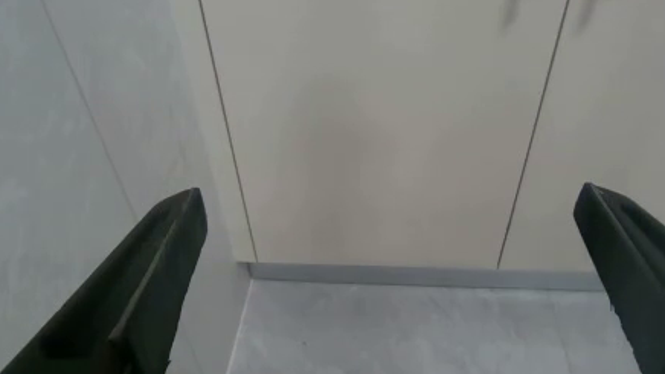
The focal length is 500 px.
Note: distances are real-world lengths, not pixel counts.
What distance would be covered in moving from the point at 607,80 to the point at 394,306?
1.716 feet

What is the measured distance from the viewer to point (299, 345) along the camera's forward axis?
0.860m

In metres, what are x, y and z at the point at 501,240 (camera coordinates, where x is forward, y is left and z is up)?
(0.782, -0.271, -0.086)

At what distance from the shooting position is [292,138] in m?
0.689

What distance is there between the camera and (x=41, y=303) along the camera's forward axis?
369 millimetres

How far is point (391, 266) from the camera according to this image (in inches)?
32.74

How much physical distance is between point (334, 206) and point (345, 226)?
4.4 centimetres

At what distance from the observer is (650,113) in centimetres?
62.3

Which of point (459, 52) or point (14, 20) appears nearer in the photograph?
point (14, 20)

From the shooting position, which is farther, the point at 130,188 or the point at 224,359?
the point at 224,359

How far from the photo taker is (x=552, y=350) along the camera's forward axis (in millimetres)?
829

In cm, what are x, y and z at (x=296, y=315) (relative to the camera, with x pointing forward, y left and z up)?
(90.9, 6.6, -23.8)

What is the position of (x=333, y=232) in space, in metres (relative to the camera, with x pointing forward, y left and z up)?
(0.796, -0.002, -0.074)

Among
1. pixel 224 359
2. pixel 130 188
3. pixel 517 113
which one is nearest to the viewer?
pixel 130 188

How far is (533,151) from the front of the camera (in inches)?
26.44

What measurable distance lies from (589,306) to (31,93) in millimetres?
925

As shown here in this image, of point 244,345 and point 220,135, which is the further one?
point 244,345

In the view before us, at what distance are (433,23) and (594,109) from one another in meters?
0.239

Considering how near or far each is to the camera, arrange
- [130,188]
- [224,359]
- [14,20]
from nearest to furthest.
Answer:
1. [14,20]
2. [130,188]
3. [224,359]

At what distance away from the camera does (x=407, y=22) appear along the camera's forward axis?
0.577 meters

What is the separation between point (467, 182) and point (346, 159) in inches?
6.99

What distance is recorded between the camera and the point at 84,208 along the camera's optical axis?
1.405ft

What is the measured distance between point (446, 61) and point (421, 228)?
0.907 feet
